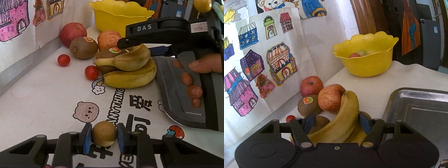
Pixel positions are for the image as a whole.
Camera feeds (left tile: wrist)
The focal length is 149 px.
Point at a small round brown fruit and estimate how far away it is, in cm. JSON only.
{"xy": [104, 133], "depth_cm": 13.2}
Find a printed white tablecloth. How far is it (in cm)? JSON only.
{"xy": [42, 103], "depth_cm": 19.9}
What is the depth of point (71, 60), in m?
0.31
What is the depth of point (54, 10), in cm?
28.7
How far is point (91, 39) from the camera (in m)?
0.31
